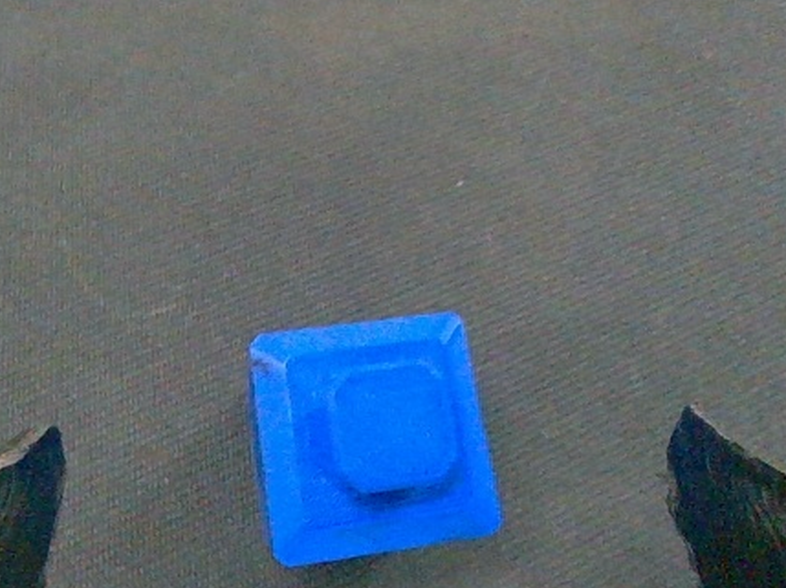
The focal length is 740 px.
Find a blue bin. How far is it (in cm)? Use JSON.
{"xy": [371, 436], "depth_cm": 13.9}
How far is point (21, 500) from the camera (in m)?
0.091
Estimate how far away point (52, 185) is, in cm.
24.0
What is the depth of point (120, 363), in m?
0.223
